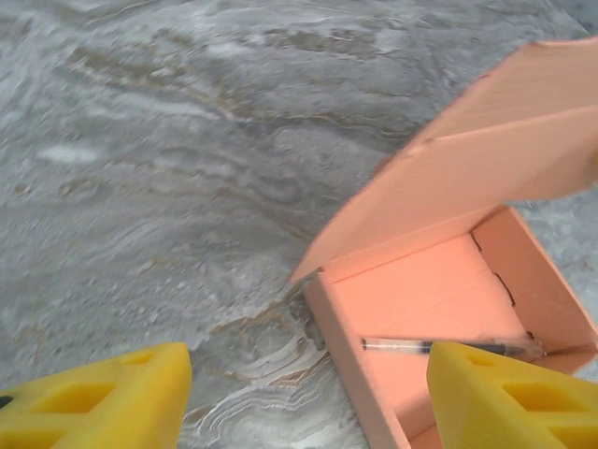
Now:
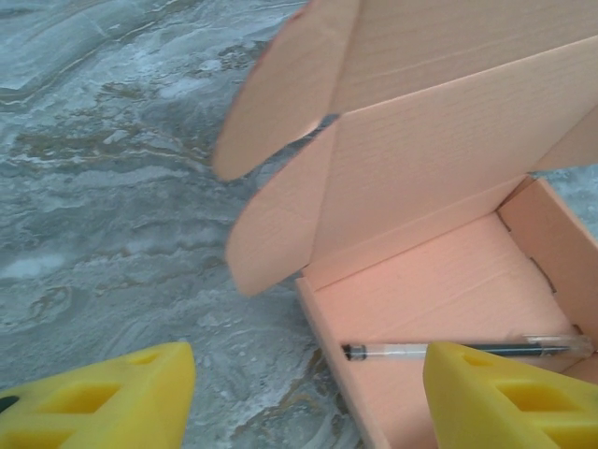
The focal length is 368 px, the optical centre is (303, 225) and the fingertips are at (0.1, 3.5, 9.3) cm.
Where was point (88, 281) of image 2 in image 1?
[114, 179]
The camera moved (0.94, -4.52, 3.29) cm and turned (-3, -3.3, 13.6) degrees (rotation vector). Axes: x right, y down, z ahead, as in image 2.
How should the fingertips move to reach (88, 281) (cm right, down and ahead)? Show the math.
Match in image 1: (114, 179)
Lens distortion: small
Without the rotation = (114, 179) rotated by (3, 3.3, -13.6) degrees = (132, 203)
Shift in y = 203 - 281 = -78 px
Pixels from centre = 203 - 225 = -22 px
Depth = (focal length × move down - pixels from centre × move ahead) / shift = (368 × (-4.52) - (-22) × 3.29) / (-78) = (-1663.36 - (-72.38)) / (-78) = -1590.98 / (-78) = 20.4 cm
Right of the camera ≈ -12.1 cm
Down from the camera ≈ 3.1 cm
Offset = (right, down, depth) - fingertips = (-12.1, 3.1, 20.4) - (0.1, 3.5, 9.3) = (-12.2, -0.4, 11.1) cm
Would closing now pinch that exact spot? no
